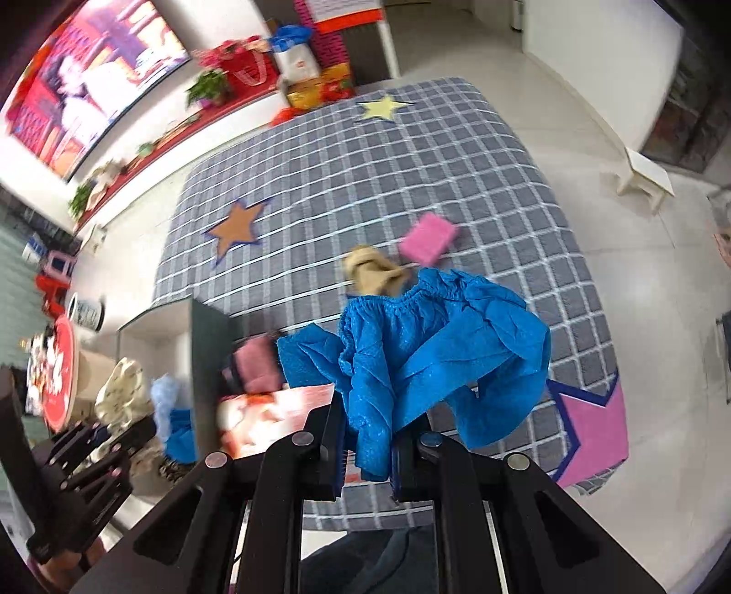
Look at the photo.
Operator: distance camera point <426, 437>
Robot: From the viewpoint of this photo, point <426, 437> is 0.079 metres away.
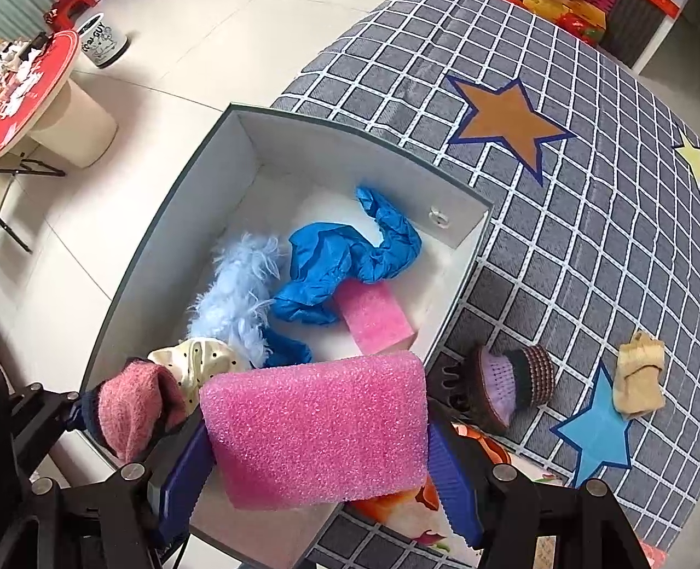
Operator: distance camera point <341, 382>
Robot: From the viewpoint of this photo, point <341, 382> is 0.098 metres away.
